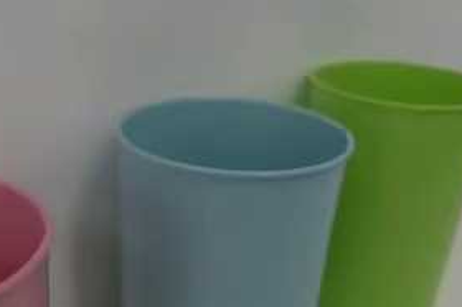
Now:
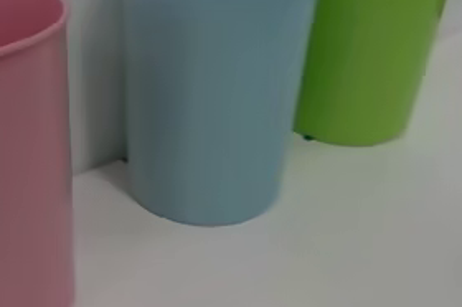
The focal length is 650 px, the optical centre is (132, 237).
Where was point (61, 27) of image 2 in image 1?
[43, 257]
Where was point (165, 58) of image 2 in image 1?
[167, 258]
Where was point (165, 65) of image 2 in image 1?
[167, 265]
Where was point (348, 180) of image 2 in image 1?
out of view
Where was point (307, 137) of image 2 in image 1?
out of view
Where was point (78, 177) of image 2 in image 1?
out of view
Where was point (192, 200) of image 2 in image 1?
out of view
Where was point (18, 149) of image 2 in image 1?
out of view
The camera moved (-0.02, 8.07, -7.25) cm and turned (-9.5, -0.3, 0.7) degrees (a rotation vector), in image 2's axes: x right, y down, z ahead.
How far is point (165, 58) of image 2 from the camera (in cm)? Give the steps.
Match in image 1: (167, 258)
Lens distortion: small
With the camera's turn undone = (167, 258) rotated by (9.5, 0.3, -0.7) degrees = (170, 149)
Parallax in y = 149 − 58 = 91 px
Pixels from centre = 149 − 237 = -88 px
Depth = (focal length × move down − pixels from centre × move ahead) / parallax = (650 × 8.07 − (-88) × (-7.25)) / 91 = (5245.5 − 638) / 91 = 4607.5 / 91 = 50.6 cm
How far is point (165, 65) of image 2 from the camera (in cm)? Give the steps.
Match in image 1: (167, 265)
Lens distortion: small
With the camera's turn undone = (167, 265) rotated by (9.5, 0.3, -0.7) degrees = (170, 156)
Parallax in y = 156 − 65 = 91 px
Pixels from centre = 156 − 237 = -81 px
Depth = (focal length × move down − pixels from centre × move ahead) / parallax = (650 × 8.07 − (-81) × (-7.25)) / 91 = (5245.5 − 587.25) / 91 = 4658.25 / 91 = 51.2 cm
